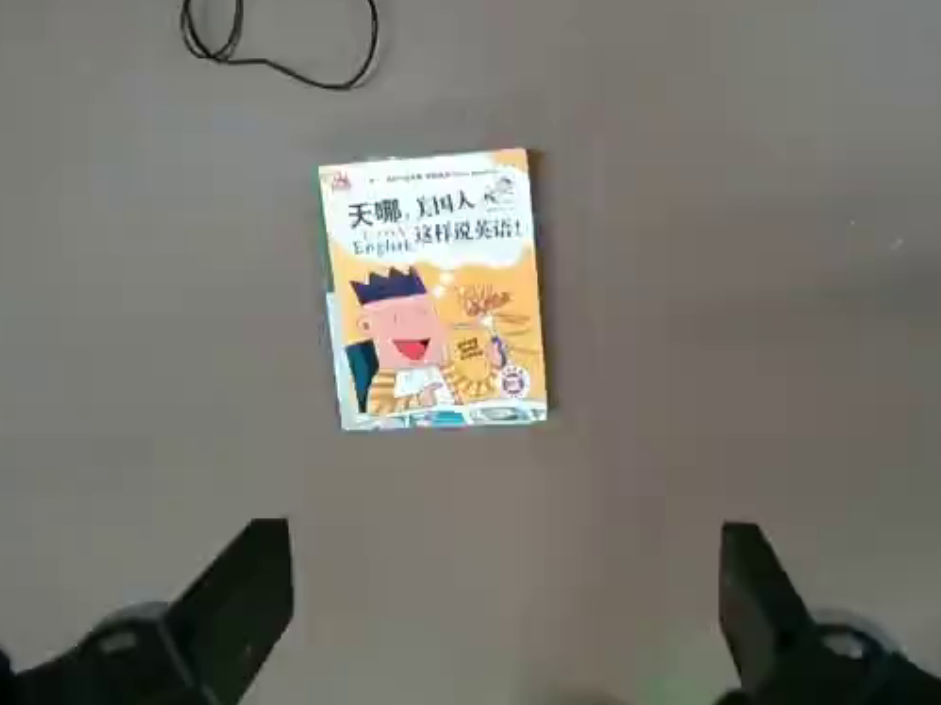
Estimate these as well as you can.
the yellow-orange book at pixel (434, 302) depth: 25 in.
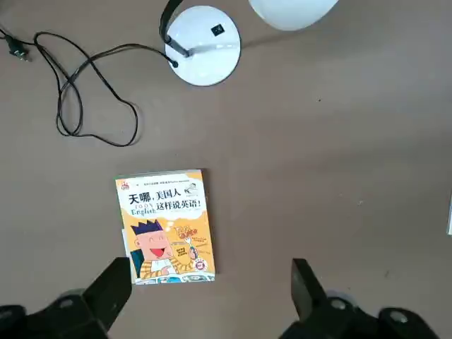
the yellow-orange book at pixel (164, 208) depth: 22 in.
